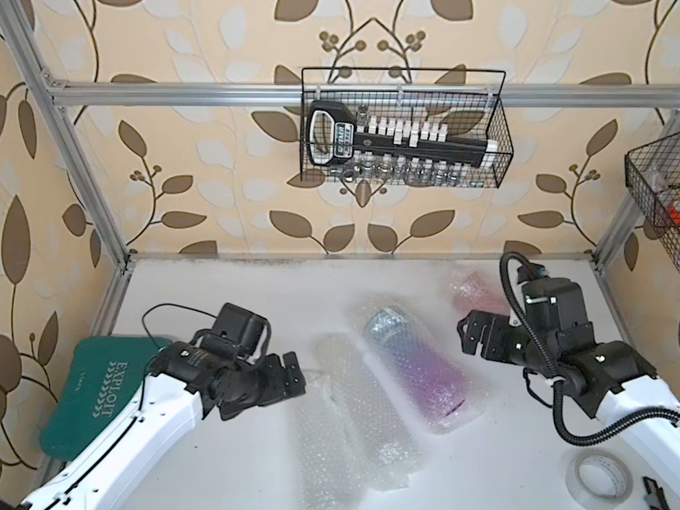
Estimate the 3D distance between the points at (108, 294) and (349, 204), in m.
0.624
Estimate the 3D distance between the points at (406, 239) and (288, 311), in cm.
34.4
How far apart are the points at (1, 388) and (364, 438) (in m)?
0.612
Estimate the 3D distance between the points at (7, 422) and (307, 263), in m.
0.681
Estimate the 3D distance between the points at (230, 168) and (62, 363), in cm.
51.9
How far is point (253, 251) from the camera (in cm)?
127.2
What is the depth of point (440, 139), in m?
0.841
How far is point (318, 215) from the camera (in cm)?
117.7
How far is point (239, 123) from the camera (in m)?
0.999
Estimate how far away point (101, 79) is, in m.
0.935
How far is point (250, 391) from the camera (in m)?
0.681
